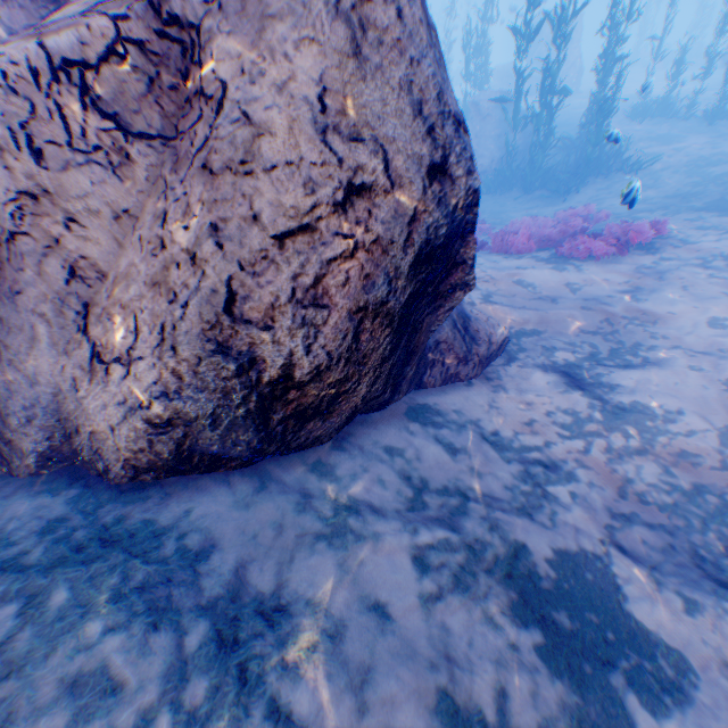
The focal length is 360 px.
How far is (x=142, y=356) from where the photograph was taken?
7.68 ft

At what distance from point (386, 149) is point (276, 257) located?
95 centimetres

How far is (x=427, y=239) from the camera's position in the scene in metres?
2.56

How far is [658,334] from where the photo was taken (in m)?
5.71

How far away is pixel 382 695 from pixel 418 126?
11.0ft

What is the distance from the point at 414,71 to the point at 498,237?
7911 millimetres

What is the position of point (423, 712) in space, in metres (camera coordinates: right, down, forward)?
(0.33, 1.90, 1.99)

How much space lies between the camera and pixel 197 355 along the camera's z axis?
231 centimetres

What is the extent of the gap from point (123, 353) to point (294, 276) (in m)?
1.25

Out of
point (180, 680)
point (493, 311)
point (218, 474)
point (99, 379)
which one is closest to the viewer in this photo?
point (180, 680)

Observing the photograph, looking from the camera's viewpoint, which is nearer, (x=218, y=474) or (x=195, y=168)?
(x=195, y=168)

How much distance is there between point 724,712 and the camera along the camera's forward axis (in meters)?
2.42

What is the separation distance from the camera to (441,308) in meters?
3.32

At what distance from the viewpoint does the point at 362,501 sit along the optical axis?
9.48ft

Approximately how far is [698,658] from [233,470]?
12.1 feet

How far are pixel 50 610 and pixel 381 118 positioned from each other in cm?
346

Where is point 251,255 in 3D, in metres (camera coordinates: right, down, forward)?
(-0.68, -0.66, 2.20)

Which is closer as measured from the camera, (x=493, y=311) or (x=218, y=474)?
(x=218, y=474)

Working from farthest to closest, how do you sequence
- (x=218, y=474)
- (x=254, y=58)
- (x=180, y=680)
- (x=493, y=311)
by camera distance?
(x=493, y=311) → (x=218, y=474) → (x=254, y=58) → (x=180, y=680)

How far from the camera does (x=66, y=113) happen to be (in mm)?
2293

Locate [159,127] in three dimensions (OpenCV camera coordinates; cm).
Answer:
(-135, -156, 241)

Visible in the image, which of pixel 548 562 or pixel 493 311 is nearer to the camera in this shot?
pixel 548 562

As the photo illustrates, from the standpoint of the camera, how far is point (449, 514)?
302 centimetres
